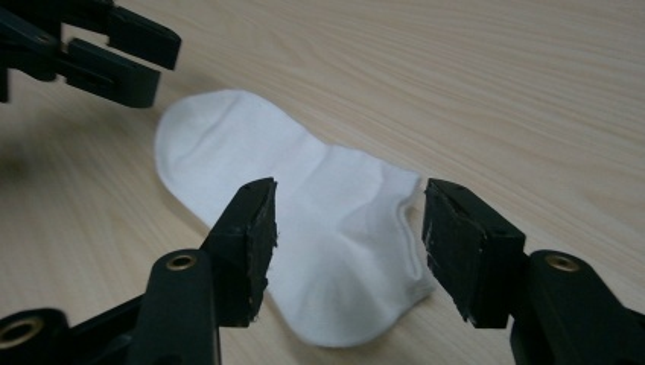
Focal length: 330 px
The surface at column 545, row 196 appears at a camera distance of 166 mm.
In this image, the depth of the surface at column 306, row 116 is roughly 223 mm.
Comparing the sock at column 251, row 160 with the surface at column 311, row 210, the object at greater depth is the sock at column 251, row 160.
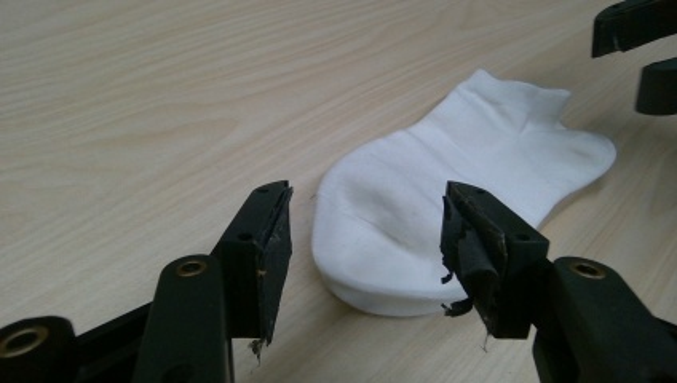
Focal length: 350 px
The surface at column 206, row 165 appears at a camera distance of 159 mm.
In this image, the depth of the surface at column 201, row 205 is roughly 147 mm.
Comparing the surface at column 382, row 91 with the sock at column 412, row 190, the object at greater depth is the surface at column 382, row 91.
